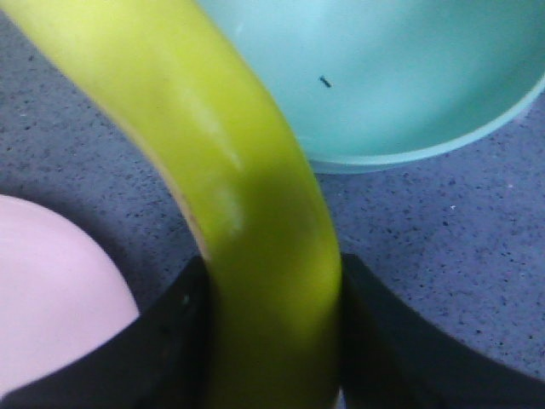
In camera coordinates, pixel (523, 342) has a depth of 23cm.
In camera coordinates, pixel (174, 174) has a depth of 10cm.
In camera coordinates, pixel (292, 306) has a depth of 9cm.
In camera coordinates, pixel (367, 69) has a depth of 25cm.
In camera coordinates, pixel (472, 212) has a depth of 25cm.
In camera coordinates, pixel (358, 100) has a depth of 25cm.
